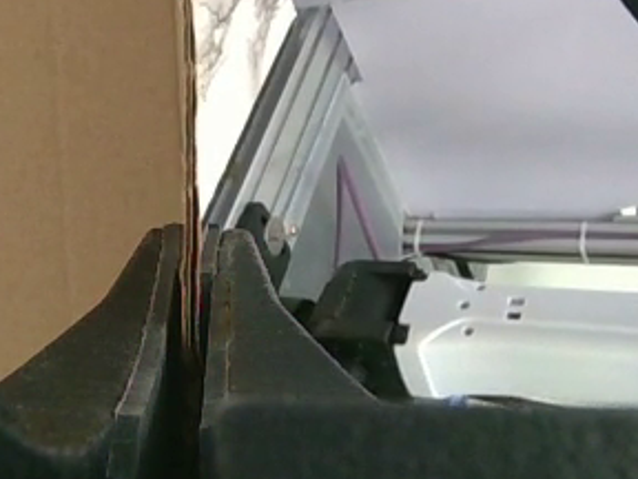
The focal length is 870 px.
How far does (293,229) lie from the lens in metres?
0.721

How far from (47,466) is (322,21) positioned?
736 mm

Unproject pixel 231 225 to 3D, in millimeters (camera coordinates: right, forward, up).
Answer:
(-65, 638, 11)

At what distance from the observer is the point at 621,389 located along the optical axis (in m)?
0.488

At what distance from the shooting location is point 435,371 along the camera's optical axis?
53.2cm

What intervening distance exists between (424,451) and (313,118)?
725 millimetres

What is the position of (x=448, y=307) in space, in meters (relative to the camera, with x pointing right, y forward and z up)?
(0.076, 0.535, -0.039)

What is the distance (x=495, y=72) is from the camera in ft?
2.523

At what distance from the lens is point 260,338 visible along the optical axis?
9.5 centimetres

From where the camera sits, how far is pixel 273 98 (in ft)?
2.269

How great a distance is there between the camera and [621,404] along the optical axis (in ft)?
1.617

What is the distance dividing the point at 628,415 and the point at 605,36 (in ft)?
2.386

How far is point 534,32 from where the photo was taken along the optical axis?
28.42 inches

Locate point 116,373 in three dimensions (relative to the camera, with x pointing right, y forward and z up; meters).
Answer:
(-0.020, 0.084, -0.013)

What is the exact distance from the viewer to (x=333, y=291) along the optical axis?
57.1 cm
